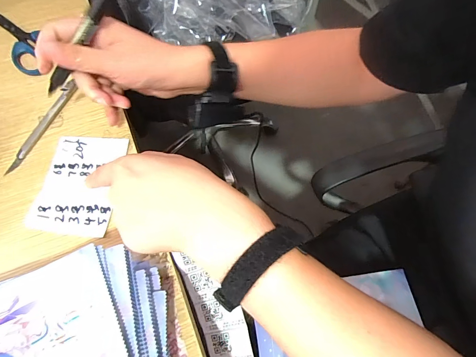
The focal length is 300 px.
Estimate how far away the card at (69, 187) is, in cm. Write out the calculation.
Edge pixels: (88, 137), (63, 235)
Real size across the line of sight ≈ 11.4 cm
Size in pixels = sqrt((88 - 63)^2 + (235 - 137)^2) = 101 px
Distance = focal length * real size / size in pixels = 300 * 11.4 / 101 = 33.9 cm
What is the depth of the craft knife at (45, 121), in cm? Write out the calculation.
Edge pixels: (74, 82), (4, 175)
Real size across the line of sight ≈ 14.6 cm
Size in pixels = sqrt((74 - 4)^2 + (175 - 82)^2) = 116 px
Distance = focal length * real size / size in pixels = 300 * 14.6 / 116 = 37.8 cm
